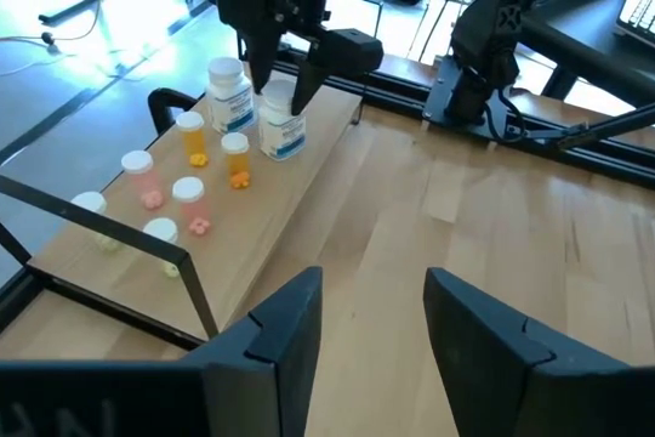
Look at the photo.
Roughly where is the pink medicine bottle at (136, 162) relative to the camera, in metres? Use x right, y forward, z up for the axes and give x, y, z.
(-0.191, 0.370, 0.057)
